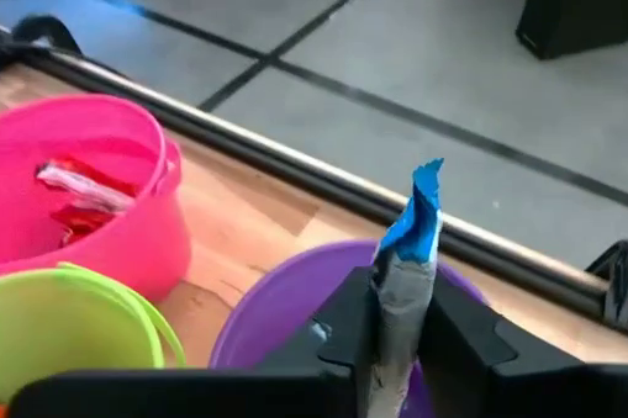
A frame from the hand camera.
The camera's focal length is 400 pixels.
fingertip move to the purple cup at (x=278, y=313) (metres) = left 0.058, down 0.075, forward 0.101
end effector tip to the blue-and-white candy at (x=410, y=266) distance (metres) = 0.030
